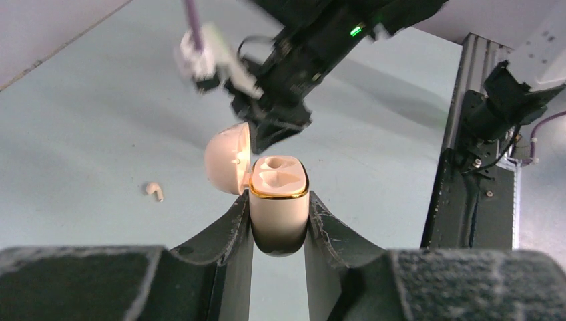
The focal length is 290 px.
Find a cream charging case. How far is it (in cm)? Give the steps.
Position in the image: (275, 180)
Opposite edges: (224, 130), (304, 238)
Size in the image = √((304 - 224)² + (238 - 130)²) = 134 px
Real size ≈ 4.9 cm
Distance = focal length × real size / size in the image = 290 × 4.9 / 134 = 10.6 cm
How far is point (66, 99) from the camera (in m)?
0.474
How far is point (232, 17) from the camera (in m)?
0.630
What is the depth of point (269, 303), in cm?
35.5
